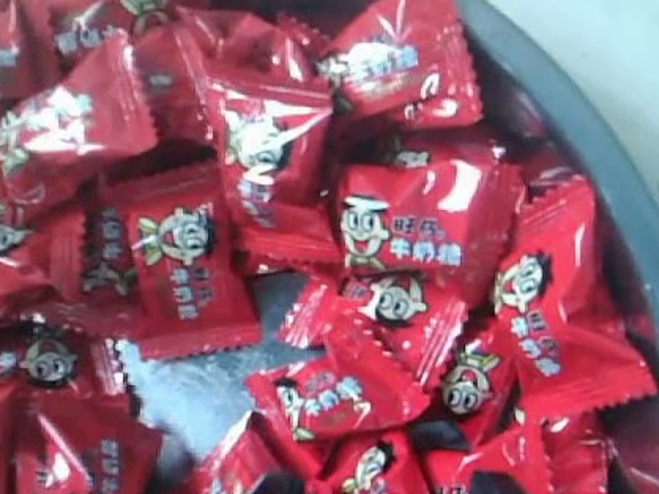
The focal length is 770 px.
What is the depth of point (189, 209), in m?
0.17
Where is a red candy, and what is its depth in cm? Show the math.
Pixel: (57, 139)
Edge pixels: (1, 169), (142, 85)
Size in the image = √((142 - 1)² + (169 - 85)²) = 164 px
True size ≈ 3.4 cm
Depth = focal length · true size / size in the image = 770 · 3.4 / 164 = 16.0 cm
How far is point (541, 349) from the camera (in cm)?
15.0
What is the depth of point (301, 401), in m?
0.17
